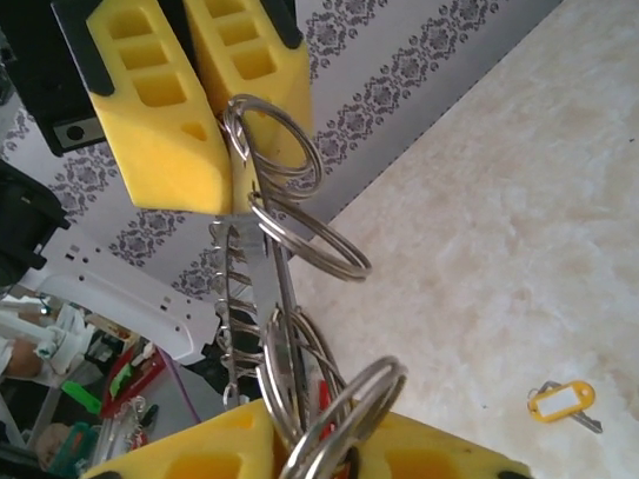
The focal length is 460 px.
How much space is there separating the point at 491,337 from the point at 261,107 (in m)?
0.389

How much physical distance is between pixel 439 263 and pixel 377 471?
496mm

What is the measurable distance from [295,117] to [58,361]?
1579 millimetres

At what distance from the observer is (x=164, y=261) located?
0.837 m

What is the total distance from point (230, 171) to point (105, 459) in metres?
0.949

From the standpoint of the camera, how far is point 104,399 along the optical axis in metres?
1.057

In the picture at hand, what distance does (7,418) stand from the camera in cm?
310.3

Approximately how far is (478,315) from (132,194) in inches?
16.00

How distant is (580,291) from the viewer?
40.0cm

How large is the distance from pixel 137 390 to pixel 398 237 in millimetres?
679

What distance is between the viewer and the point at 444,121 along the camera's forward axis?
71.1 cm

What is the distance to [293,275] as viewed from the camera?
773mm

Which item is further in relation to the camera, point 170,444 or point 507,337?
point 507,337

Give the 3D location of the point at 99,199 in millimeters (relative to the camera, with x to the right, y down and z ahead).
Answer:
(-363, -66, 753)

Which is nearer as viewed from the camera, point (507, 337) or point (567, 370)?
point (567, 370)

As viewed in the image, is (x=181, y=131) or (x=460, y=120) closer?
(x=181, y=131)

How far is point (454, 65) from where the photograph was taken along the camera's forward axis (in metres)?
0.755

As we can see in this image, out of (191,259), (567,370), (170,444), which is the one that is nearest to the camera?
(170,444)

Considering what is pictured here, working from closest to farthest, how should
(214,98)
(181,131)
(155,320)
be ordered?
(181,131) < (214,98) < (155,320)

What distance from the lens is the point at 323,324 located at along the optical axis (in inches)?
25.09

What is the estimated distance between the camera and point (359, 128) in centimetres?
78.2

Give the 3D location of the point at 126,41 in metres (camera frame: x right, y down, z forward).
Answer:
(-0.049, -0.050, 0.117)

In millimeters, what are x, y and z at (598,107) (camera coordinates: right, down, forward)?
(302, -143, 505)
